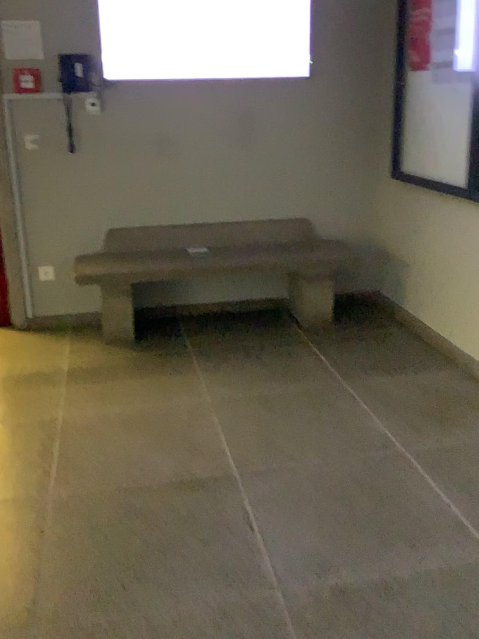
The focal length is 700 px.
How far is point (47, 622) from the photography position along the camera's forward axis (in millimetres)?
2009

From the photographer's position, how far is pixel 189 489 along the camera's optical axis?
8.65 ft

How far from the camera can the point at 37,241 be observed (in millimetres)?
4290

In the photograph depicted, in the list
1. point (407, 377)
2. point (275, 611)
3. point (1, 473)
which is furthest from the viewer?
point (407, 377)

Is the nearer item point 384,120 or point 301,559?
point 301,559

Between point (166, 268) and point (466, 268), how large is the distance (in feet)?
5.35

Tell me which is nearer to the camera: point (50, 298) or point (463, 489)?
point (463, 489)

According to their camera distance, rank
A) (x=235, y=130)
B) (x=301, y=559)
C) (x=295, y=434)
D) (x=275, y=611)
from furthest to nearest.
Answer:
(x=235, y=130), (x=295, y=434), (x=301, y=559), (x=275, y=611)

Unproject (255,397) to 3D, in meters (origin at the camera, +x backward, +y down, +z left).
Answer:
(-3.39, 0.37, -0.08)

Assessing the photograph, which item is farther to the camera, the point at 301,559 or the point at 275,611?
the point at 301,559

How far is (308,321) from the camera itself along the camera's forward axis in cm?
435

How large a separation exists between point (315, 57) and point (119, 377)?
2.28 metres

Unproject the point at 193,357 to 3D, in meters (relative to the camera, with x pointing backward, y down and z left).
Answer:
(-3.89, 0.21, 0.26)

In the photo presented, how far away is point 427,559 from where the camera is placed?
2.22 meters

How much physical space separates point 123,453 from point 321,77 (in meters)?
2.68

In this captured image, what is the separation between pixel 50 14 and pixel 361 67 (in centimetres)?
190

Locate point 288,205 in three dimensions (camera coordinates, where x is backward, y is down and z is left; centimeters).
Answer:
(-452, -74, -32)

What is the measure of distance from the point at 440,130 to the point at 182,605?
8.99ft

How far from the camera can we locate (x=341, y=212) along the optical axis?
15.1 feet

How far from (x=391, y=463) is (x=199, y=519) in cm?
80

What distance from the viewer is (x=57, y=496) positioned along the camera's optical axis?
261cm

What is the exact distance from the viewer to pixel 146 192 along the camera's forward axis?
4.32 m

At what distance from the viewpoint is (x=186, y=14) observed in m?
3.97
